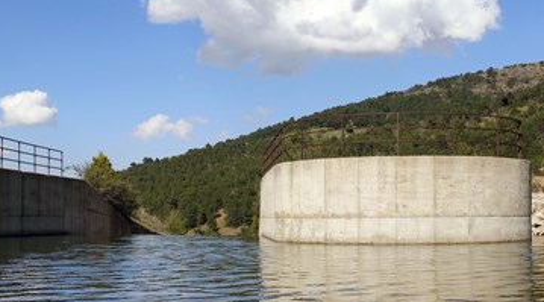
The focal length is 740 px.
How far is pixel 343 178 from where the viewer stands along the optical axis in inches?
953

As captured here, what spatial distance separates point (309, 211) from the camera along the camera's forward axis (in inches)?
990

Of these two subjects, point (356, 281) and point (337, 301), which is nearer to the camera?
point (337, 301)

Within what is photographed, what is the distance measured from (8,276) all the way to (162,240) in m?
19.4

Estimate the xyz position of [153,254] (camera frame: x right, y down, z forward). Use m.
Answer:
(-3.57, 3.12, 22.47)

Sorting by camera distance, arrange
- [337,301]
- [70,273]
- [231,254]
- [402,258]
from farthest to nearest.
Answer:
[231,254], [402,258], [70,273], [337,301]

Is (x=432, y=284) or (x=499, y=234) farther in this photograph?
(x=499, y=234)

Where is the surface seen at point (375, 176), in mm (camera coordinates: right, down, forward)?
(3305, 830, 23764)

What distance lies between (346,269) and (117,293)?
5.51 meters

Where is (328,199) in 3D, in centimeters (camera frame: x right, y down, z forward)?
(186, 161, 2456)

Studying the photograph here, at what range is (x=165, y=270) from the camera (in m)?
16.2

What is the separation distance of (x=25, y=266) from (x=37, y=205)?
16.9 meters

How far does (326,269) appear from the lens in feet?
51.4

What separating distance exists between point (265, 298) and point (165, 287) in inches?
97.3

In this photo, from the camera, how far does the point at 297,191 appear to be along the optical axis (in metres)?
25.6

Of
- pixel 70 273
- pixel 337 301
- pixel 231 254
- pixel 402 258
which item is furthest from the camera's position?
pixel 231 254

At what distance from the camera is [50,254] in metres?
21.2

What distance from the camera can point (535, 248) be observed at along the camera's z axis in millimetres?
24507

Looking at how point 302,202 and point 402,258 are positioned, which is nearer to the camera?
point 402,258

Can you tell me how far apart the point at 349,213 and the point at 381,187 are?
1351 mm

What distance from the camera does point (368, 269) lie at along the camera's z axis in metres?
15.4

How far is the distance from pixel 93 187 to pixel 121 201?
597 centimetres

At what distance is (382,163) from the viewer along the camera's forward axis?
23642 mm
